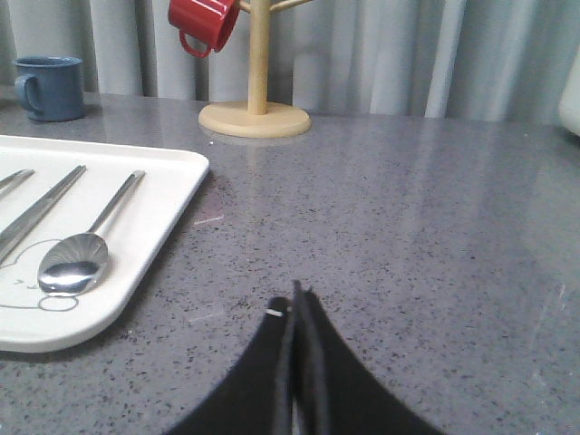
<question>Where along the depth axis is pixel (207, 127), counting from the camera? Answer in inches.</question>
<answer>22.3 inches</answer>
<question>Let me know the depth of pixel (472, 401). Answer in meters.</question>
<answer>0.202 meters</answer>
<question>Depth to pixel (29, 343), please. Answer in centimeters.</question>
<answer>20.1 centimeters</answer>
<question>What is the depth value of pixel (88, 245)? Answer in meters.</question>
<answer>0.277 meters</answer>
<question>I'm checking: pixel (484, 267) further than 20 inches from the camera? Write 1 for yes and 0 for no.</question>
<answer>0</answer>
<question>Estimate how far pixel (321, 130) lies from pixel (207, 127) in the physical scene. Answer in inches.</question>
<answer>5.8 inches</answer>
